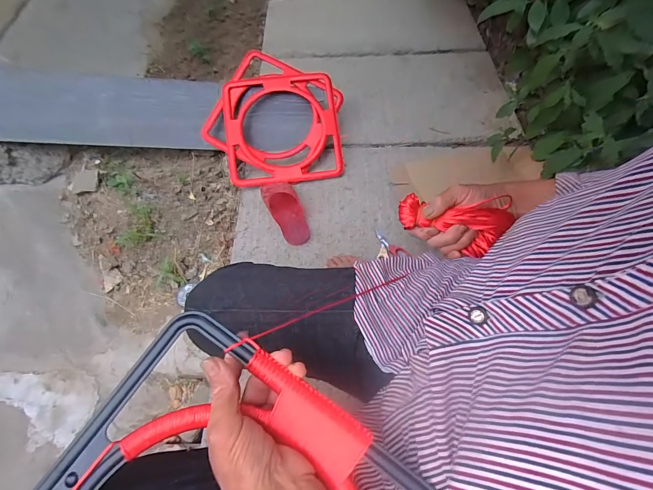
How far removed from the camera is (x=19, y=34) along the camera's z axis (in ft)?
4.36

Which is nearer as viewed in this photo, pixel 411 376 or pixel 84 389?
pixel 411 376

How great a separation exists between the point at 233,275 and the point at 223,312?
0.05 metres

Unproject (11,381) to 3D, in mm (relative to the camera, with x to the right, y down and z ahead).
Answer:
(-790, 342, 846)

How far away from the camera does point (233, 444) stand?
0.811 feet

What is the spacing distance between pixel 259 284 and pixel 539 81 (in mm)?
670

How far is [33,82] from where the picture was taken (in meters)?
0.87

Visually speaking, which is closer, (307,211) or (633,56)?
(633,56)

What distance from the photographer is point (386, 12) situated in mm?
1327

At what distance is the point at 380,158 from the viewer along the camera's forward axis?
39.71 inches

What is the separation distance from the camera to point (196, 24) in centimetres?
142.1

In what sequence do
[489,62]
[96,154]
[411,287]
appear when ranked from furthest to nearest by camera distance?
[489,62] > [96,154] > [411,287]

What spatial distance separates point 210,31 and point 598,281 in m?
1.66

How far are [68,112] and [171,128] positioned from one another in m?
0.25

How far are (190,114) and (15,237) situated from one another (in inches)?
23.06

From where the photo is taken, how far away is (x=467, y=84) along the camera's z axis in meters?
1.10

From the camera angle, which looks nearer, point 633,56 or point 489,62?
point 633,56

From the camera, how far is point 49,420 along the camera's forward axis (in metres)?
0.81

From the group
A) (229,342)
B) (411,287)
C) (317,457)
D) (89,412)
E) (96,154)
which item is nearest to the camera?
(317,457)

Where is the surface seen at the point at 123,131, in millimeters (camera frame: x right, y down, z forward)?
(-590, -330, 971)

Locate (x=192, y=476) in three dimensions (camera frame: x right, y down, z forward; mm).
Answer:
(-129, 223, 322)

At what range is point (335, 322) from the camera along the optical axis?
37.5 cm

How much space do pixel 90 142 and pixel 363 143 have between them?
0.81m
